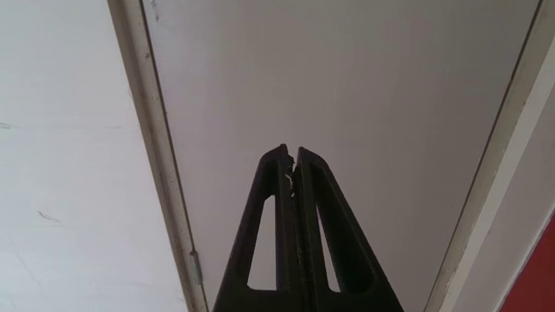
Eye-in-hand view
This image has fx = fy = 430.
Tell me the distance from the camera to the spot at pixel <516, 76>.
63 centimetres
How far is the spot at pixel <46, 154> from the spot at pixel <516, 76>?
73 centimetres
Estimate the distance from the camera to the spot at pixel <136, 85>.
63 centimetres
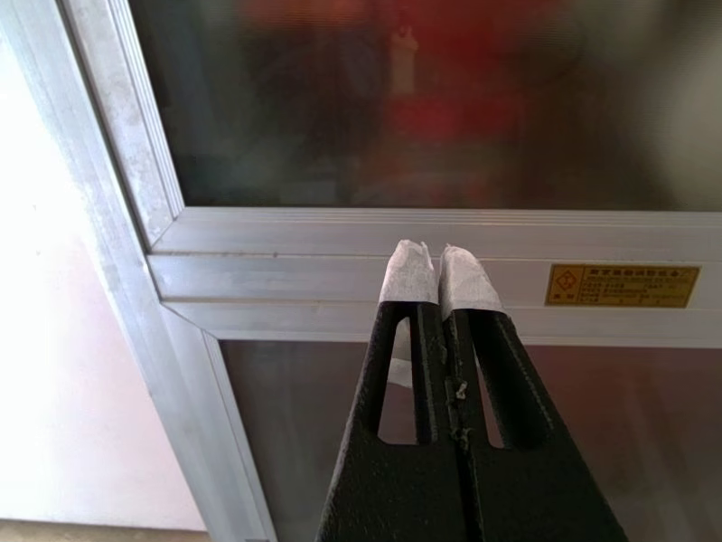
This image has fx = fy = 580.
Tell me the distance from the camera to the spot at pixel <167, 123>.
33 centimetres
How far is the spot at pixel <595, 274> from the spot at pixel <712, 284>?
7 centimetres
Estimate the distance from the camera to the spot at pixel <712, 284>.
34 centimetres
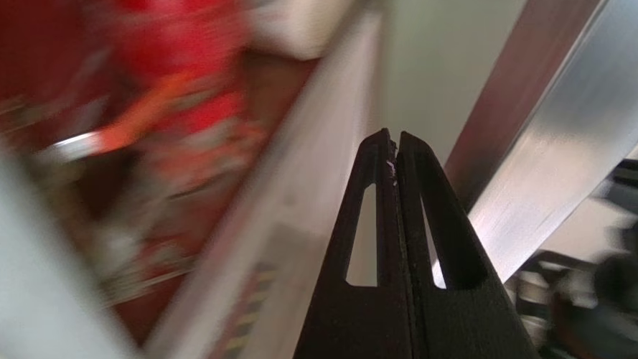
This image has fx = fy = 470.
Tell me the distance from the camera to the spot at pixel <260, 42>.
52 centimetres
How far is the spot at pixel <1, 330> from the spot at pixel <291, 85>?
41 centimetres
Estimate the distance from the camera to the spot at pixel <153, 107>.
33 centimetres
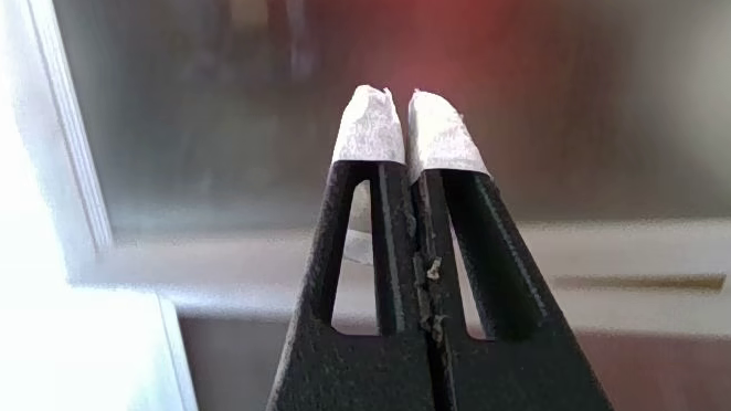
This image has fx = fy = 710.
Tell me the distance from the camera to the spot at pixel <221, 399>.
50 centimetres
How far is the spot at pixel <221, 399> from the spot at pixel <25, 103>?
24 centimetres
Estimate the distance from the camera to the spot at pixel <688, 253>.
40 centimetres
